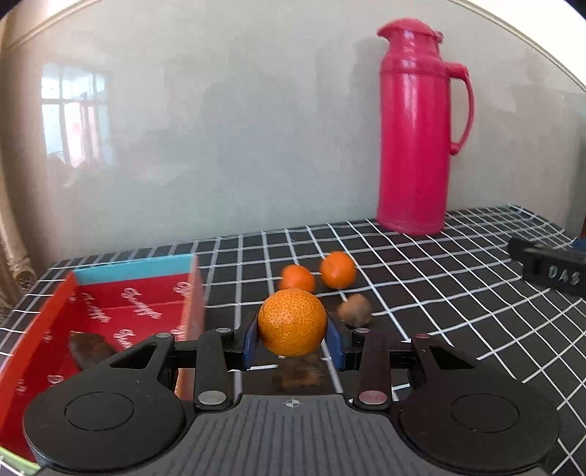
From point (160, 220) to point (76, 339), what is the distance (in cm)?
32.5

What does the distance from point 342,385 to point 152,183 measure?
0.446m

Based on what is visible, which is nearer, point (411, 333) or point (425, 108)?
point (411, 333)

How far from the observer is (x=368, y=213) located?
1.760 feet

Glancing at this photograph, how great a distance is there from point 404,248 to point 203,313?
30.1cm

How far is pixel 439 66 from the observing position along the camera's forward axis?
0.317 metres

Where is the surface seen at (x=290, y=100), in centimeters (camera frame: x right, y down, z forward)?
(-0.3, -26.5, 42.4)

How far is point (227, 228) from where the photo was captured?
500 mm

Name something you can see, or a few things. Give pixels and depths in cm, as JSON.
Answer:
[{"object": "dark brown fruit", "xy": [90, 350], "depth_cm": 18.2}, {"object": "open red box", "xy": [121, 304], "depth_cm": 28.2}, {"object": "tall pink thermos jug", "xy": [412, 132], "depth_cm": 37.8}, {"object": "brown kiwi", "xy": [354, 309], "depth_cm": 24.2}]

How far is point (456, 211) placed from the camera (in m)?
0.535

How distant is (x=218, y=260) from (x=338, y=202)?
0.848ft

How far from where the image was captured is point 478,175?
54.6 cm

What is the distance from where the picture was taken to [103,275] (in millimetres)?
265

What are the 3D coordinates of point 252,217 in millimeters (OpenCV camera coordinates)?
(-75, -65, 500)

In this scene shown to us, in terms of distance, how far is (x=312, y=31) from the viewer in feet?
1.212

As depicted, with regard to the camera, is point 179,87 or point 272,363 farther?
point 179,87

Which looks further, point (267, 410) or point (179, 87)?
point (179, 87)

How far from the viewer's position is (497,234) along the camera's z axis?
1.394ft
